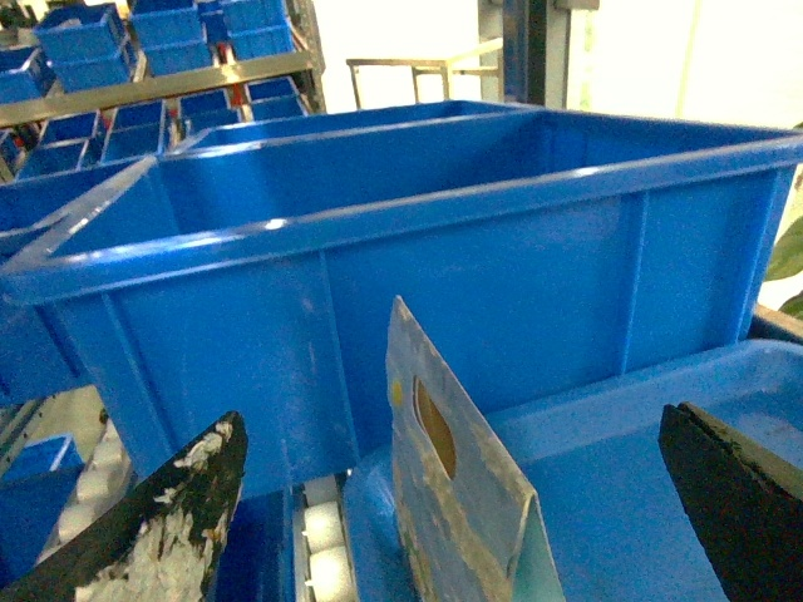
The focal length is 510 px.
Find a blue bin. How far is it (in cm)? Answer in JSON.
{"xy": [545, 228], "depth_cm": 28.2}
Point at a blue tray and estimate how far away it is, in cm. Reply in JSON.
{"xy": [600, 536], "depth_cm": 28.1}
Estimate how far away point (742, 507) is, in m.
0.080
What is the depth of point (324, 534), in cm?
30.9
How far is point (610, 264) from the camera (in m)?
0.310
